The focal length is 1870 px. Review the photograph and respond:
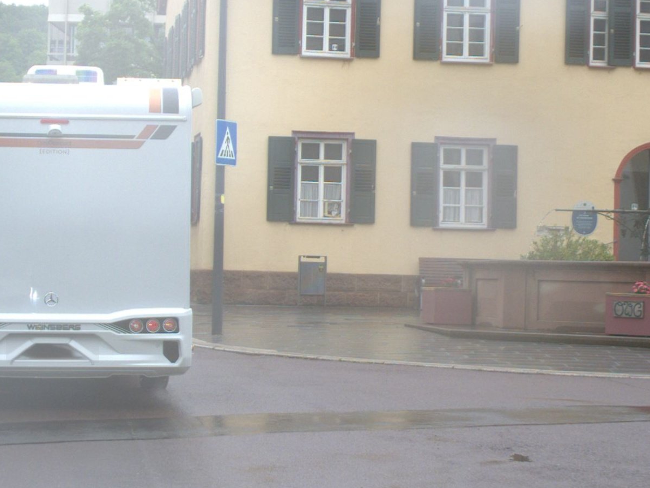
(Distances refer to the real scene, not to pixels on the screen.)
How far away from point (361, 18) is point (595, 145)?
496cm

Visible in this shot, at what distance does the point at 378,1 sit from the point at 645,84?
5.28m

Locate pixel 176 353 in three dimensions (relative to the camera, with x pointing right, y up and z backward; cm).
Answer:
(-116, -85, -1455)

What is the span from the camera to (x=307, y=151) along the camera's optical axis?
34.2 m

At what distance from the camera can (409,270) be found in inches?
1356

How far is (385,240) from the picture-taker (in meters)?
34.4

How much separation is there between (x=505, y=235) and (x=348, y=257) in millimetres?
2964

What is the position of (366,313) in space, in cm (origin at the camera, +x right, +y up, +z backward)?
(77, -126, -3429)

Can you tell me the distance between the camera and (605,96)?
115 feet

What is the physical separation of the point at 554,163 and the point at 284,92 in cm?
523

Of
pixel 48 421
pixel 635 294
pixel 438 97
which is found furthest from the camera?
pixel 438 97

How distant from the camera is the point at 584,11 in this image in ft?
115

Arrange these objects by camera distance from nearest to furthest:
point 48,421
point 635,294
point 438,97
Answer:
point 48,421 < point 635,294 < point 438,97

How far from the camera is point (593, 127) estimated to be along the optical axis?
35.1 metres

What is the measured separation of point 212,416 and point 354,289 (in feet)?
65.2

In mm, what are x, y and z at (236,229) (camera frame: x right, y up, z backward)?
(-1608, 255, -33916)

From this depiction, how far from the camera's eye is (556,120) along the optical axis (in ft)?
115

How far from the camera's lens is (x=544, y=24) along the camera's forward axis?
35.0 meters

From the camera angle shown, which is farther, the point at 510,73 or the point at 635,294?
the point at 510,73

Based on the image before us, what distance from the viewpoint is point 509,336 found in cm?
2407

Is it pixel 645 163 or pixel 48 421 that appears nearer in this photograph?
pixel 48 421

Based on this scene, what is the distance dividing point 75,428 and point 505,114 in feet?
70.4
